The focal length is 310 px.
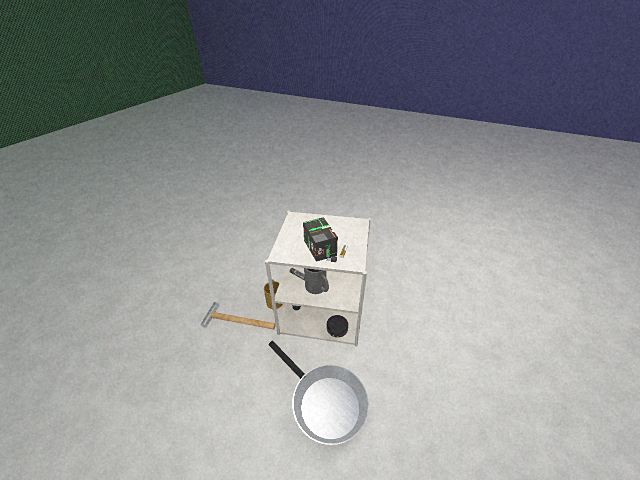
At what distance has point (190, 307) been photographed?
1302 millimetres

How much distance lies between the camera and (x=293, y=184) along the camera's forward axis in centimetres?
210.0

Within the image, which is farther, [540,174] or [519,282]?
[540,174]

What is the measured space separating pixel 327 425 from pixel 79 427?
2.533ft

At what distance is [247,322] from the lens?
1217 millimetres

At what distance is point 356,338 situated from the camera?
1.121 meters

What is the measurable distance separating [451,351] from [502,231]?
2.902 feet

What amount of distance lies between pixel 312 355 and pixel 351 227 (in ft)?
1.622

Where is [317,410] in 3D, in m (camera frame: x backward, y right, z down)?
(-0.979, -0.008, 0.547)

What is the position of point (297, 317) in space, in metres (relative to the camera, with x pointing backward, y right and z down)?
(-1.246, -0.092, 0.316)

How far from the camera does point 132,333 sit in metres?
1.207

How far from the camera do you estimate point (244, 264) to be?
1501 mm

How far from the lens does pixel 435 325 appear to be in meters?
1.225

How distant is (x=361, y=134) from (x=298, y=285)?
6.783 feet

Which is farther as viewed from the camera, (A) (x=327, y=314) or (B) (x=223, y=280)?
(B) (x=223, y=280)

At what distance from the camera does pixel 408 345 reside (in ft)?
3.799

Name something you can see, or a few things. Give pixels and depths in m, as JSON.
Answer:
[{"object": "can", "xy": [337, 326], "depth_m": 1.171}, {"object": "pan", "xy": [327, 402], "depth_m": 0.998}, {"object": "box", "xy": [320, 239], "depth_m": 0.904}, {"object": "hammer", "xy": [233, 319], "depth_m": 1.227}]
